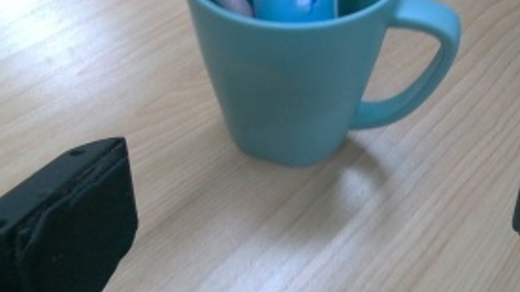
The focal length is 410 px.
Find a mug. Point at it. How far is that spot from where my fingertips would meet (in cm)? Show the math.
Where the fingertips would meet: pixel (336, 167), depth: about 11.2 cm
Mug: pixel (289, 68), depth: about 15.7 cm
Forward = object depth - fingertip depth = 15.7 - 11.2 = 4.5 cm
Right of the fingertips: about -1.4 cm
Down from the fingertips: about -3.7 cm
Straight-line distance = sqrt(forward^2 + right^2 + down^2) = sqrt(4.5^2 + (-1.4)^2 + (-3.7)^2) = 6.0 cm
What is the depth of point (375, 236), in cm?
20.6
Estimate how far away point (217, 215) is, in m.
0.209
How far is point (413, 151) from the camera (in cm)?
23.5
